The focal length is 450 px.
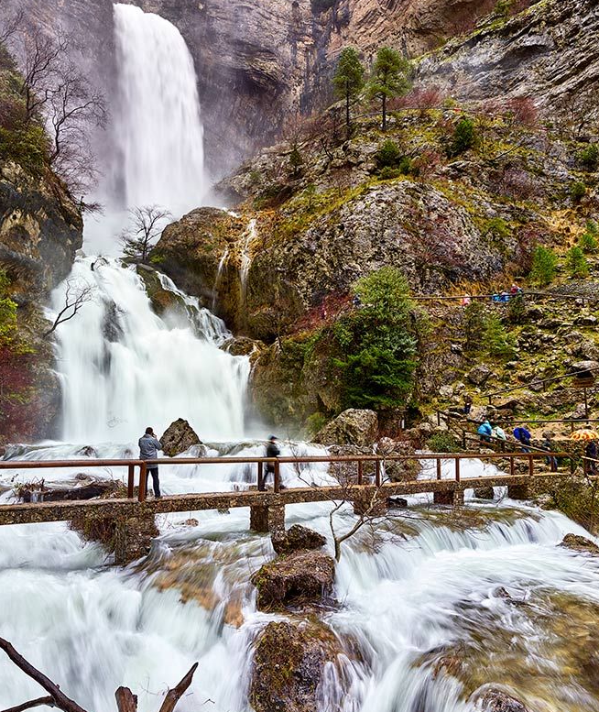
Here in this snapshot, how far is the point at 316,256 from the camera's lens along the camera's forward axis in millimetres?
25424

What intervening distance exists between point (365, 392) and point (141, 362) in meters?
12.1

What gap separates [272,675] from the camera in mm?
5148

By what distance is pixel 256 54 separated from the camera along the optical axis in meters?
51.2

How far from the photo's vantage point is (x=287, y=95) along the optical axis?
51.8 meters

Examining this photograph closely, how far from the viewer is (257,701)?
5115mm

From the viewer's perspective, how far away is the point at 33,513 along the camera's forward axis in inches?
286

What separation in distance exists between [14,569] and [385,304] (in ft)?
49.6

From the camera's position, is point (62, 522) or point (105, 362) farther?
point (105, 362)

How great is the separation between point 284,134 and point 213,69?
1115 cm

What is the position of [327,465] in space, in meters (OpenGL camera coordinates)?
(0.93, -3.57, -14.51)

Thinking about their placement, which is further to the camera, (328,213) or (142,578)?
(328,213)

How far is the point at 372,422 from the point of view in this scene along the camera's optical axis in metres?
16.3

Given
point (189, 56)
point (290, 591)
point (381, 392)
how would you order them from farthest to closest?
1. point (189, 56)
2. point (381, 392)
3. point (290, 591)

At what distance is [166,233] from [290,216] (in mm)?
9531

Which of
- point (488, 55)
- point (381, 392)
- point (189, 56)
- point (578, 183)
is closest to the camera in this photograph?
point (381, 392)

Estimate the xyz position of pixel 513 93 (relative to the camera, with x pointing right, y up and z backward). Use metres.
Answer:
(16.95, 20.74, -35.44)

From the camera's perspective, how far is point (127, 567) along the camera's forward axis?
317 inches

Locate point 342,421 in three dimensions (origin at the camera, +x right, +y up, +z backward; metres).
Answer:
(1.58, -2.40, -16.31)

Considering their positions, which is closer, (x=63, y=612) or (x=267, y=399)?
(x=63, y=612)

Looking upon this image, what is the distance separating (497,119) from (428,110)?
207 inches

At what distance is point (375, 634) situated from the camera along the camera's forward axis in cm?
581

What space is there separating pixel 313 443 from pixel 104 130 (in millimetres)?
45816
